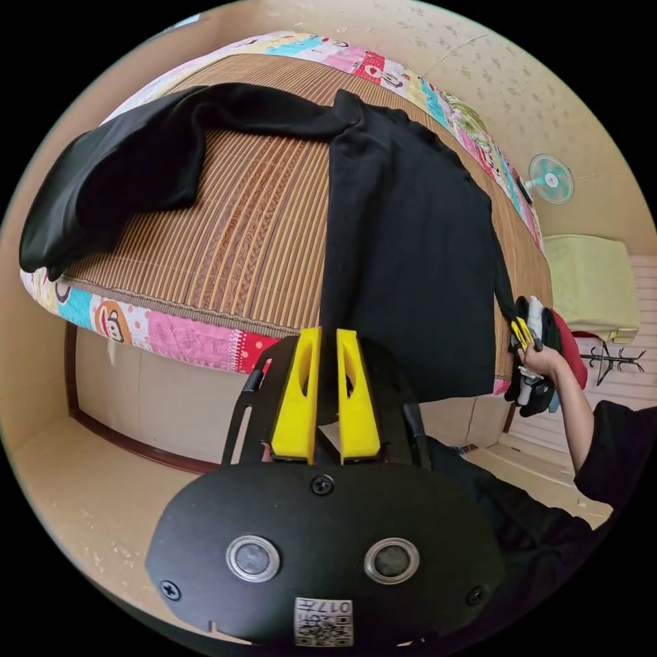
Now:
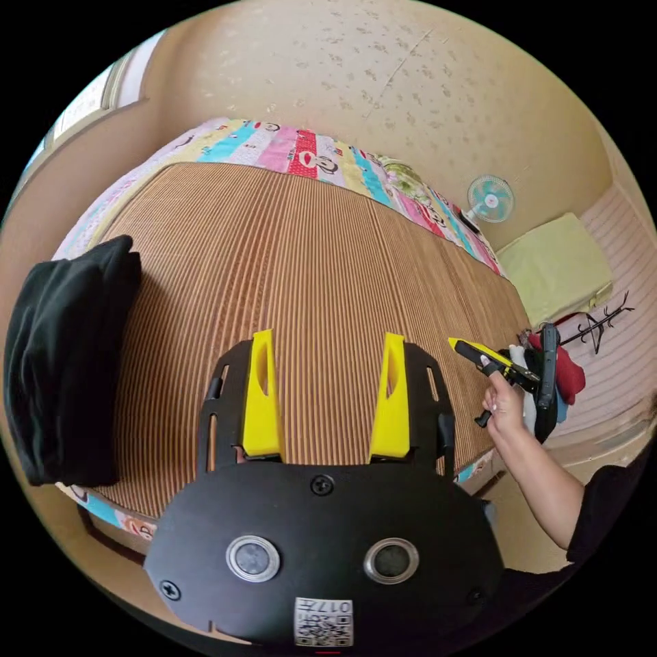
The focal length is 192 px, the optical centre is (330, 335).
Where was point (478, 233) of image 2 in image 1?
[530, 205]
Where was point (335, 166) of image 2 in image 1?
[399, 83]
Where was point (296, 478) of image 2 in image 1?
on the gripper
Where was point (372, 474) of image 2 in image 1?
on the gripper
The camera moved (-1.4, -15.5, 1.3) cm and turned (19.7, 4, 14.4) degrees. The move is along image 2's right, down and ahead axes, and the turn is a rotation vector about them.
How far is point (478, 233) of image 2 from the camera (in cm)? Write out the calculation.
Match in image 1: (530, 205)
Lens distortion: too large to triangulate
Depth ≈ 108.4 cm
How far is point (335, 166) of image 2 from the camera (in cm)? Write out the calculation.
Match in image 1: (399, 83)
Lens distortion: too large to triangulate
Depth ≈ 59.5 cm
